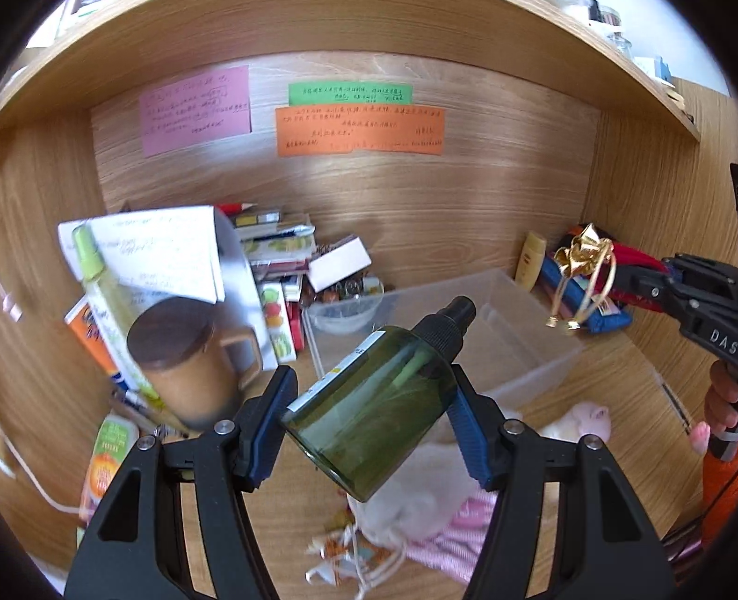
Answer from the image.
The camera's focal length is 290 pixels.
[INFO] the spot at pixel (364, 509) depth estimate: 14 centimeters
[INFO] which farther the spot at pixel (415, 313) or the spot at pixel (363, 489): the spot at pixel (415, 313)
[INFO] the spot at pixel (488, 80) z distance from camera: 27 centimeters
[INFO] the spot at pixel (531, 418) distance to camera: 26 centimeters
